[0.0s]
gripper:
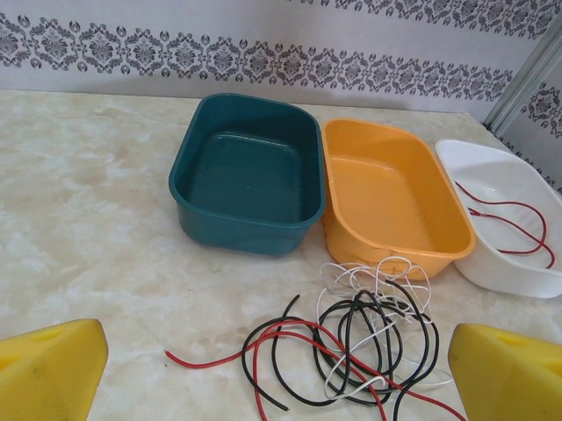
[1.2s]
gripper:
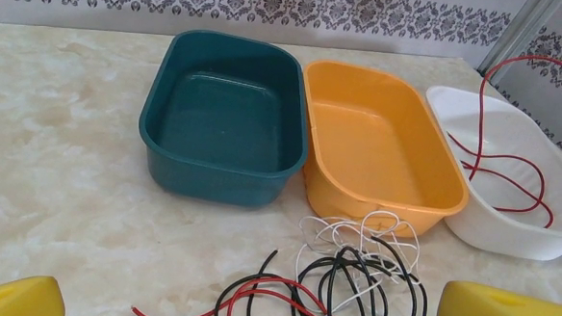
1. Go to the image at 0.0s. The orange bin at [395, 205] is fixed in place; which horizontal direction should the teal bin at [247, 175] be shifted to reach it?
Right
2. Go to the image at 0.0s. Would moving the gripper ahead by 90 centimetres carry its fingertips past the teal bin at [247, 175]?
Yes
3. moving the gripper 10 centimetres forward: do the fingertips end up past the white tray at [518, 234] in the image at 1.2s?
No
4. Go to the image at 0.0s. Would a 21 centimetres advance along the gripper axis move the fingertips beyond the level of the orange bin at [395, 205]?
No
